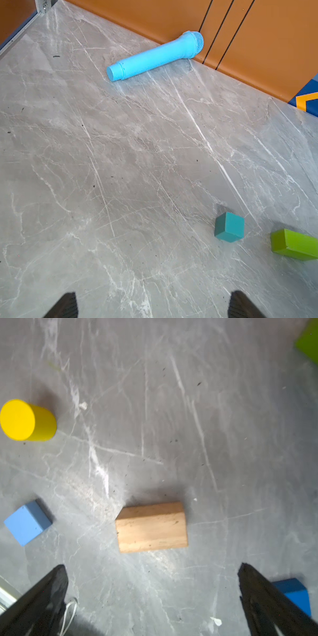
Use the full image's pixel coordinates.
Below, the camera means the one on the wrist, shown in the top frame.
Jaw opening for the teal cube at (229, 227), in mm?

approximately 41 millimetres

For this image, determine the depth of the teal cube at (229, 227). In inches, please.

approximately 12.3 inches

